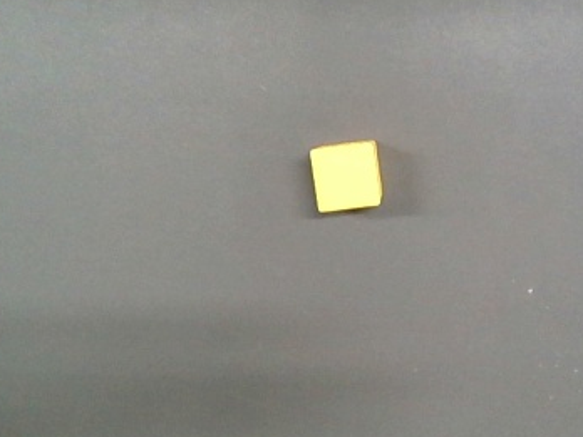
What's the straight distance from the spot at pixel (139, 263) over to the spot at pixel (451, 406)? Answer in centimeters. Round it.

31 cm.

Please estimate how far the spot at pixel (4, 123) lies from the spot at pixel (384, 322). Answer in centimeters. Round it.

38 cm.

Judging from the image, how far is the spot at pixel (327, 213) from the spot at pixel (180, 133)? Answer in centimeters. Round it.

14 cm.

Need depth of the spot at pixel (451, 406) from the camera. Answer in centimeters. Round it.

58 cm.

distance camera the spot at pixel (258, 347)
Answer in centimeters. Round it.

60 cm.

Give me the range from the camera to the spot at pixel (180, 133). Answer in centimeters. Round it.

58 cm.

